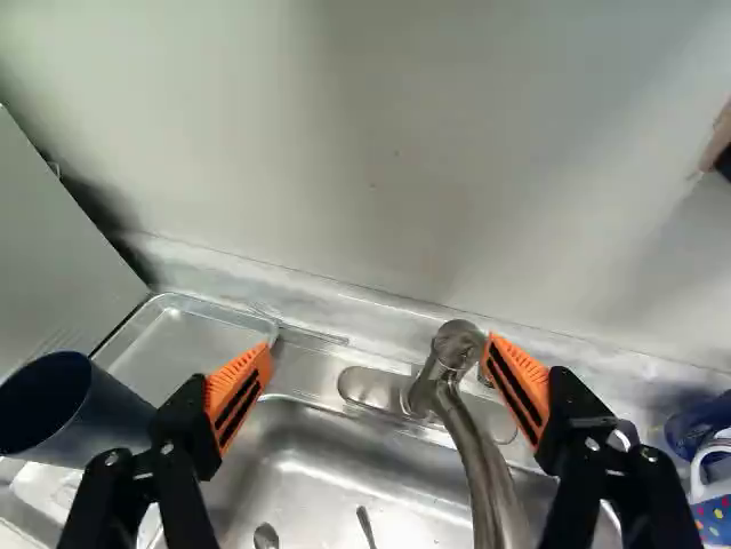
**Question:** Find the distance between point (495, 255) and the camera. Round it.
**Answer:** 0.32 m

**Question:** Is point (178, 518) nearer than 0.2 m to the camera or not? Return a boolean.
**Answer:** true

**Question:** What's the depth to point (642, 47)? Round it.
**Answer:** 0.17 m

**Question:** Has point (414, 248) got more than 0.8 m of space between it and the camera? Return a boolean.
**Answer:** false

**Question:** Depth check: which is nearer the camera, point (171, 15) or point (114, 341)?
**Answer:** point (171, 15)

